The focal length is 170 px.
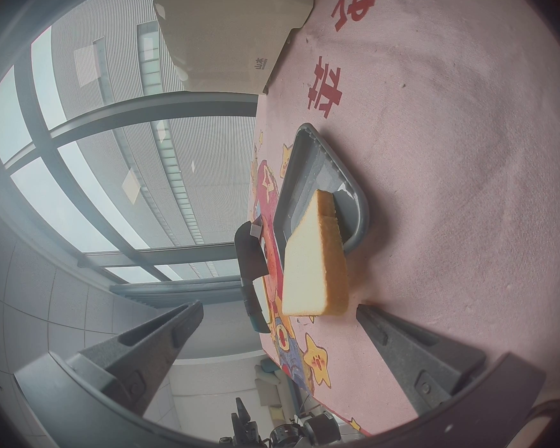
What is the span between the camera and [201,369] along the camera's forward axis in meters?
2.477

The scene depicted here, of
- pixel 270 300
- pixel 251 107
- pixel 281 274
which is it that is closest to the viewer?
pixel 281 274

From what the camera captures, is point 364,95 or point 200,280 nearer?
point 364,95

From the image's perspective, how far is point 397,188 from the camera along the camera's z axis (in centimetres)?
6.8

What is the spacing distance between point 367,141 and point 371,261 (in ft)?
0.226

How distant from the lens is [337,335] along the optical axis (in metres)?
0.121

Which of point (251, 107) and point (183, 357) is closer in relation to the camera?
point (251, 107)

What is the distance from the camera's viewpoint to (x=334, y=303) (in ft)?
0.227

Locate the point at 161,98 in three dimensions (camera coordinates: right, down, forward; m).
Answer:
(-0.486, -0.515, 0.489)

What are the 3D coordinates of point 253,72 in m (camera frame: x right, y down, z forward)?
(-0.043, -0.241, 0.206)

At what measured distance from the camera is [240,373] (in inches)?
103.31

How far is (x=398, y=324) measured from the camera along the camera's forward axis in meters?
0.063

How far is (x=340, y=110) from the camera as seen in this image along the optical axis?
0.323ft

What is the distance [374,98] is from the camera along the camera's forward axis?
0.229ft

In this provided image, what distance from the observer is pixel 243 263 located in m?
0.371

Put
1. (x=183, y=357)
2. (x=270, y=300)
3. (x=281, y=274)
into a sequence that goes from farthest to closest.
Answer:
(x=183, y=357) → (x=270, y=300) → (x=281, y=274)

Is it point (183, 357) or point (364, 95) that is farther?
point (183, 357)

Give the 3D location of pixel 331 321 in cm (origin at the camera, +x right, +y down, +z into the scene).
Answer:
(4.6, 8.7, 13.2)

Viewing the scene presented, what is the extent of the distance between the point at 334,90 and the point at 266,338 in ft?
2.270

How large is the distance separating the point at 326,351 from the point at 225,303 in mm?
3810

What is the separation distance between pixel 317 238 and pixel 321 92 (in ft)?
0.400

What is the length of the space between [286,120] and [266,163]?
0.134m

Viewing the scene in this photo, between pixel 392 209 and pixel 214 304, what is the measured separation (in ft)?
13.024
